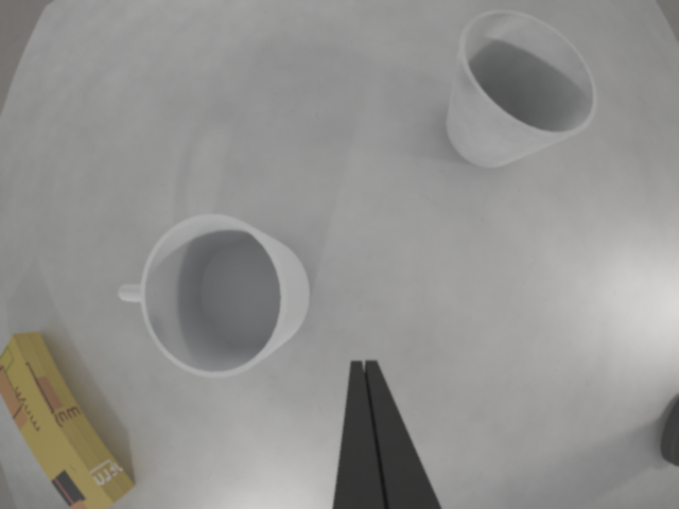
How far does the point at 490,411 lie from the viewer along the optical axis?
0.724 feet

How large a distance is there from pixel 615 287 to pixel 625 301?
0.70 inches

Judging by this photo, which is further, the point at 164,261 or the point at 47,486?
the point at 47,486

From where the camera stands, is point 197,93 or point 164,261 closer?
point 164,261

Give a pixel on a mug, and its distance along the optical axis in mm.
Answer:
(220, 295), 235 mm

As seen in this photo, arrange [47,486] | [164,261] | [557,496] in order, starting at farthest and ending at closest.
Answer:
[47,486], [557,496], [164,261]

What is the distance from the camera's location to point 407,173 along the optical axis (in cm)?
24.0

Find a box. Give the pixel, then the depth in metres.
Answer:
(57, 426), 0.200 metres

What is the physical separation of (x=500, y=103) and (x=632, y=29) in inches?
10.94

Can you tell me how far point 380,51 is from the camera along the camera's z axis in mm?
250

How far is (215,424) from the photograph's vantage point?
230 mm

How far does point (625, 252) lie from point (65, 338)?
1.680 ft

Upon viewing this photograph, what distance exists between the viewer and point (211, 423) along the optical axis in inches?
9.08

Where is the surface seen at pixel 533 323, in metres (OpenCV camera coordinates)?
(0.145, 0.052, 0.225)

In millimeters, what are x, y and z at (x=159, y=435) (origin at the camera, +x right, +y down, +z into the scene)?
(-150, 151, 232)

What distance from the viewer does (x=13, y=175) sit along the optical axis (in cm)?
26.5

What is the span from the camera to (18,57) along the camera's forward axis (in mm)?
1194

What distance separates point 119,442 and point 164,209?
21.5cm

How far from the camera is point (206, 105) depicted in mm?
254
